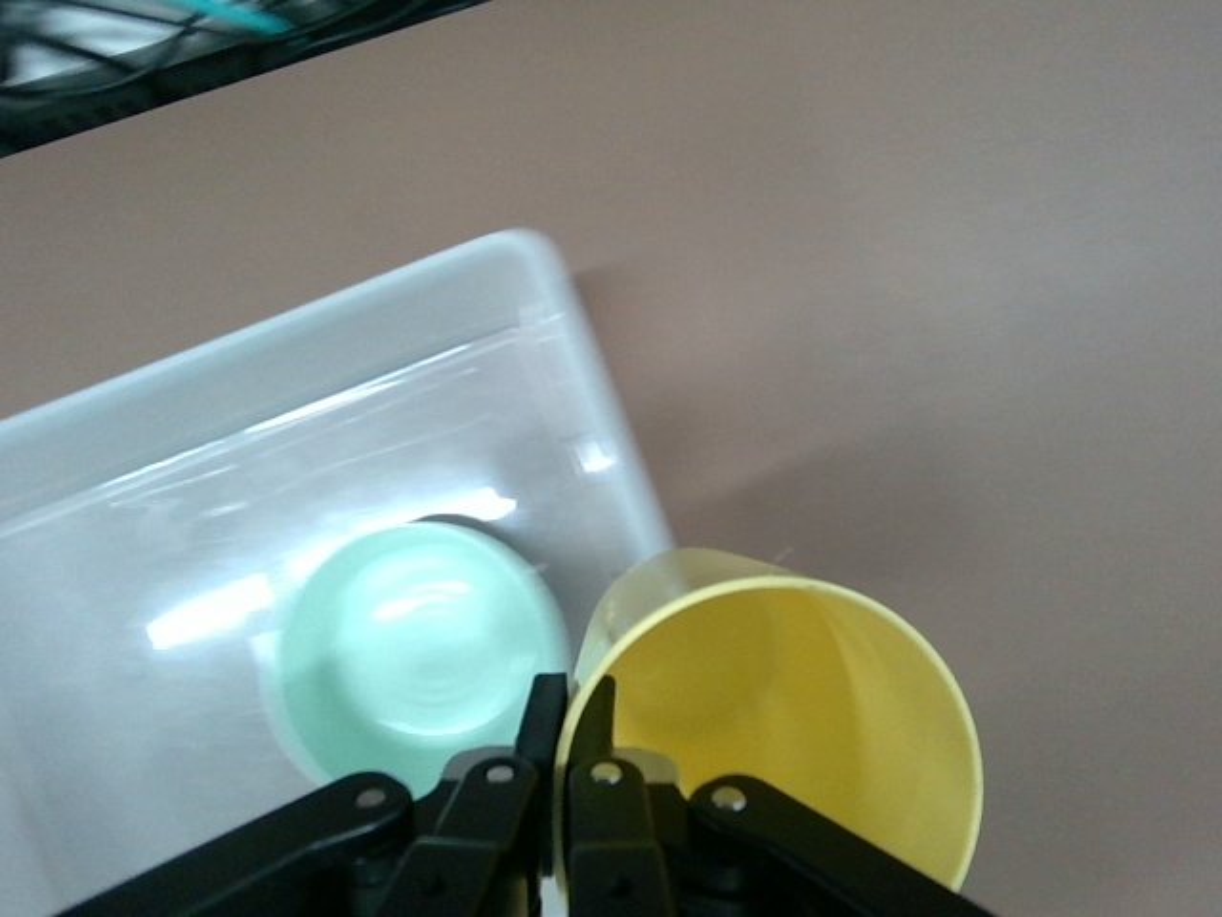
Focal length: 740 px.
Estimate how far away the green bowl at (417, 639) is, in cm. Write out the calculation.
True size ≈ 13.5 cm
Opposite edges: (277, 731), (539, 581)
Size in the image = √((539 - 277)² + (731 - 581)²) = 302 px
Depth = focal length × true size / size in the image = 740 × 13.5 / 302 = 33.1 cm
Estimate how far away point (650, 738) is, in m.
0.220
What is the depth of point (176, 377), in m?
0.265
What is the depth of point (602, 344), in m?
0.360
